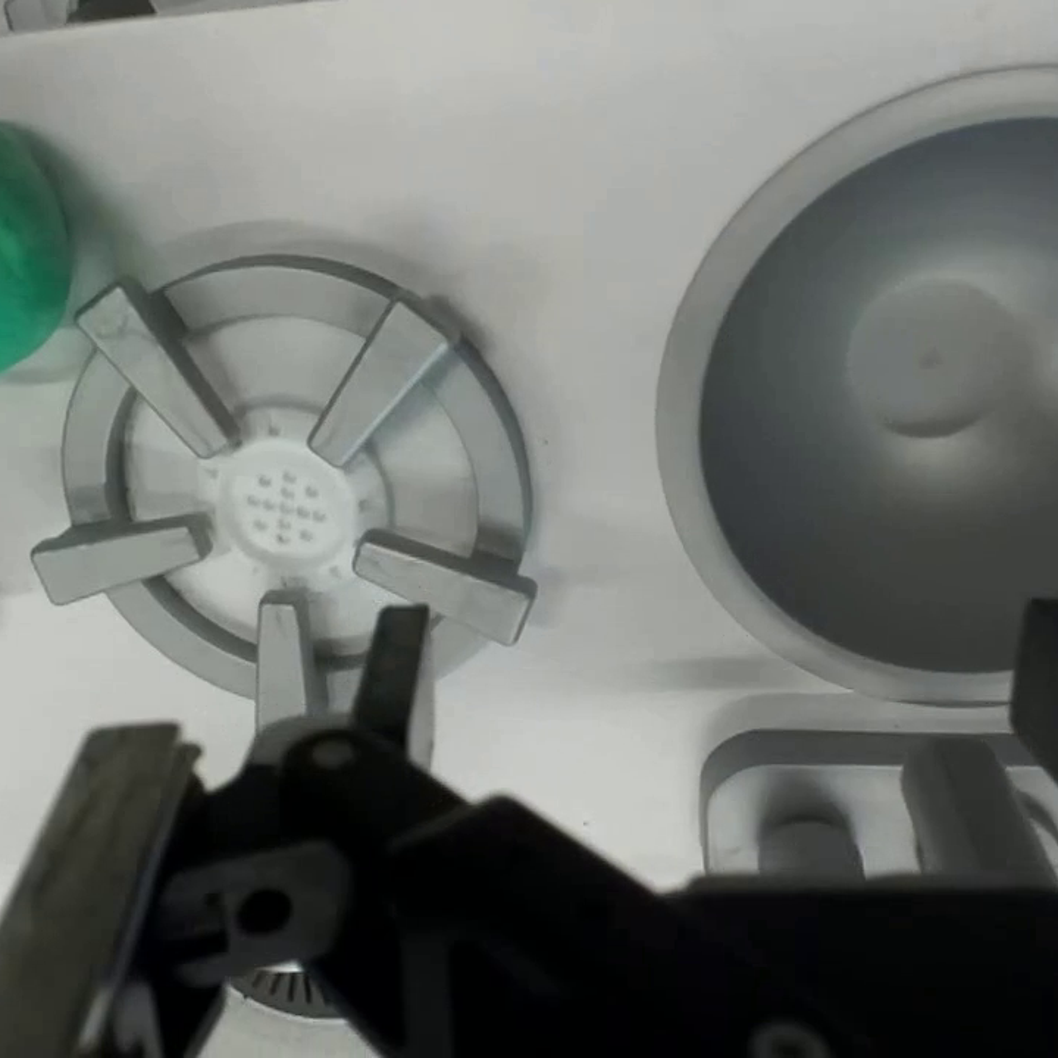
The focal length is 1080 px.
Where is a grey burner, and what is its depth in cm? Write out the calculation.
Position in the image: (465, 579)
Edge pixels: (69, 528), (518, 437)
Span in the image = √((518 − 69)² + (528 − 437)²) = 458 px
Physical span ≈ 13.8 cm
Depth = focal length × physical span ÷ span in the image = 1080 × 13.8 ÷ 458 = 32.5 cm
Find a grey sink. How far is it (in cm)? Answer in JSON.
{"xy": [681, 398], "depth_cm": 28.2}
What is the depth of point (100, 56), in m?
0.282
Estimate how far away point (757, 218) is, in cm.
26.4
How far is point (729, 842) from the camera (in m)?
0.318
